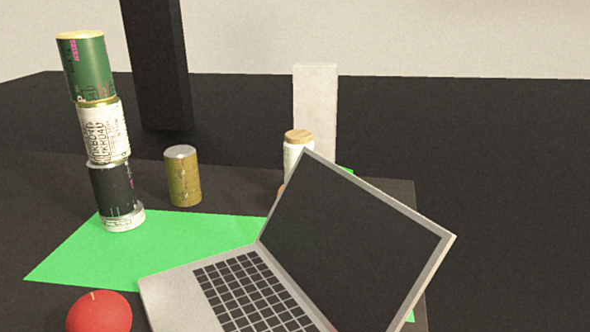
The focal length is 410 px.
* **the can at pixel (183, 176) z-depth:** 829 mm
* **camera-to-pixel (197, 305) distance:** 580 mm
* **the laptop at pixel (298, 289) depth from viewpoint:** 605 mm
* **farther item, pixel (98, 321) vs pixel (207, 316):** Pixel (207, 316)
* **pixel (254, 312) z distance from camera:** 567 mm
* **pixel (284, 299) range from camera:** 591 mm
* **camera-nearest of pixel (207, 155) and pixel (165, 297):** Pixel (165, 297)
